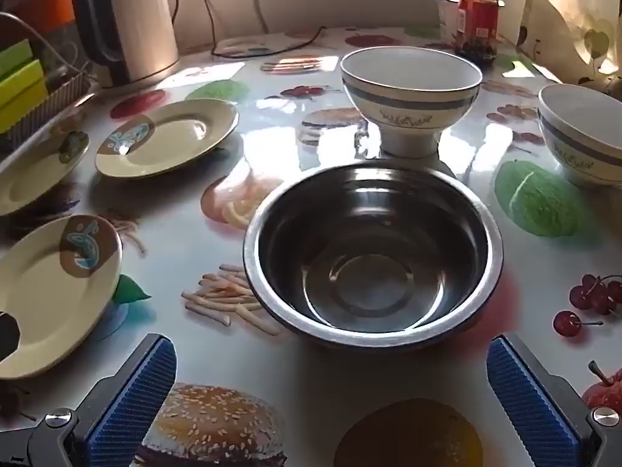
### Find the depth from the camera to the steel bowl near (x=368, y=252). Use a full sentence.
The steel bowl near (x=368, y=252) lies at roughly 22.3 cm from the camera.

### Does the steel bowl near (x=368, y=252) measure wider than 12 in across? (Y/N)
N

